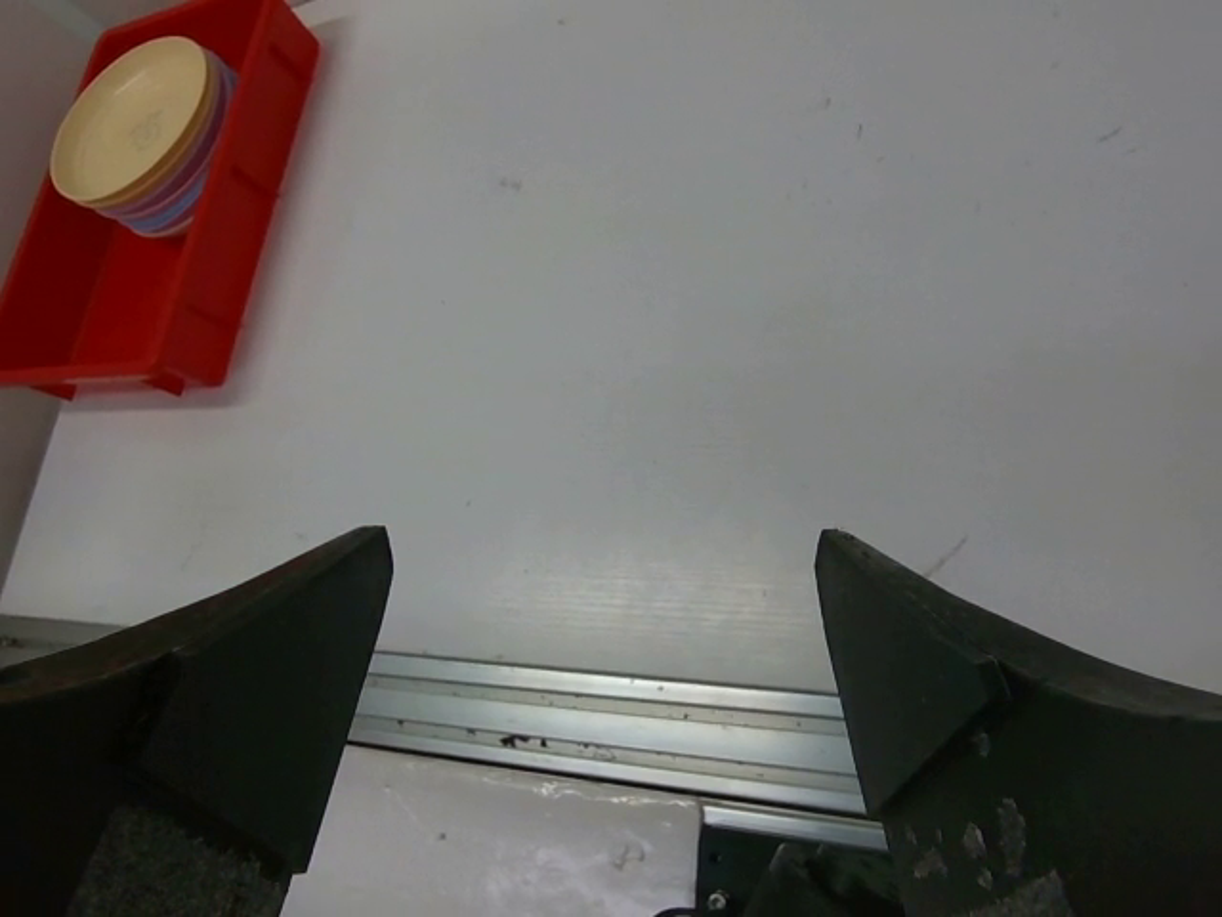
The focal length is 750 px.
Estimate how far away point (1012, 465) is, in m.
0.409
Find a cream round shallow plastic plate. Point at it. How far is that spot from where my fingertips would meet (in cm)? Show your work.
Where the fingertips would meet: at (598, 549), depth: about 14.9 cm
Cream round shallow plastic plate: at (128, 119), depth: about 75.8 cm
Ahead = object depth - fingertip depth = 75.8 - 14.9 = 60.9 cm
Right of the fingertips: about -50.5 cm
Down from the fingertips: about -36.1 cm
Distance = sqrt(ahead^2 + right^2 + down^2) = sqrt(60.9^2 + (-50.5)^2 + (-36.1)^2) = 87.0 cm
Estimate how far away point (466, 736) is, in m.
0.495
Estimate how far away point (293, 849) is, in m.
0.109
